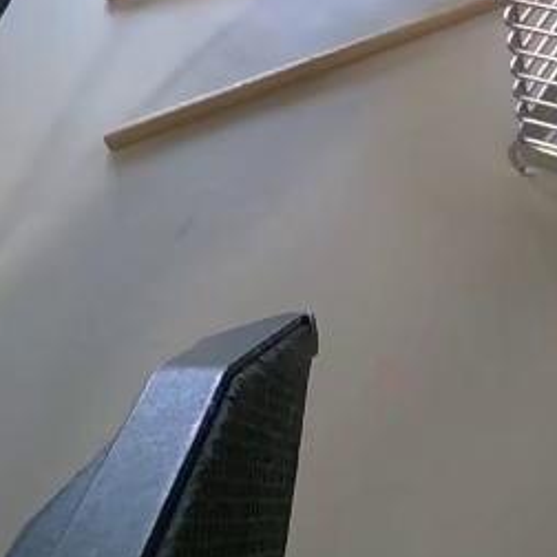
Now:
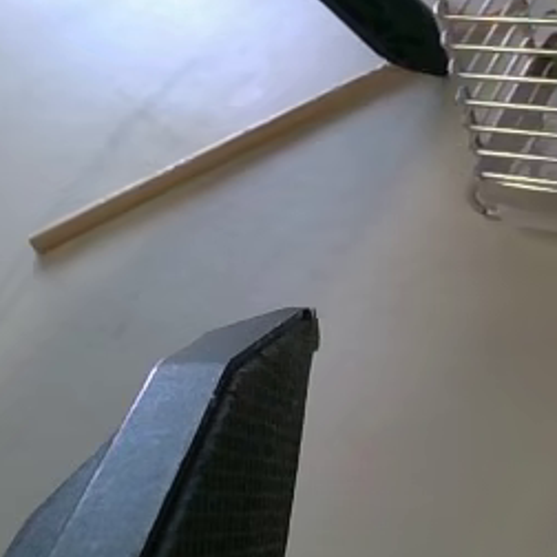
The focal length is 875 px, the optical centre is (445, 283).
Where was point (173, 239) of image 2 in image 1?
[235, 154]
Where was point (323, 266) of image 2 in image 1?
[369, 199]
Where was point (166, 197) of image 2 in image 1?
[232, 113]
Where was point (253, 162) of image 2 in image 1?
[315, 91]
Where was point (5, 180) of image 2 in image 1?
[83, 73]
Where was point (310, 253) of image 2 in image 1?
[358, 185]
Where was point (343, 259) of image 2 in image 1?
[388, 196]
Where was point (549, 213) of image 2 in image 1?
out of view
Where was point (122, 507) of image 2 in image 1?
on the gripper
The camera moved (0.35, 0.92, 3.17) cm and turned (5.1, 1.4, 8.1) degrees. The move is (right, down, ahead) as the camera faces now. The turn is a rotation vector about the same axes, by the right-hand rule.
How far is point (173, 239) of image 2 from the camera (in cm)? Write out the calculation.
In image 1: (235, 154)
Lens distortion: small
With the camera's turn undone = (235, 154) rotated by (-5.1, -1.4, -8.1) degrees = (203, 264)
Shift in x = 203 - 173 = 30 px
Pixels from centre = 203 - 445 = -242 px
Depth = (focal length × move right - pixels from centre × move ahead) / shift = (875 × 0.35 - (-242) × 3.17) / 30 = (306.25 - (-767.14)) / 30 = 1073.39 / 30 = 35.8 cm
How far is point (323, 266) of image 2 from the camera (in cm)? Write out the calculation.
In image 1: (369, 199)
Lens distortion: small
With the camera's turn undone = (369, 199) rotated by (-5.1, -1.4, -8.1) degrees = (342, 290)
Shift in y = 290 - 266 = 24 px
Pixels from centre = 290 - 283 = 7 px
Depth = (focal length × move down - pixels from centre × move ahead) / shift = (875 × 0.92 - 7 × 3.17) / 24 = (805 - 22.19) / 24 = 782.81 / 24 = 32.6 cm
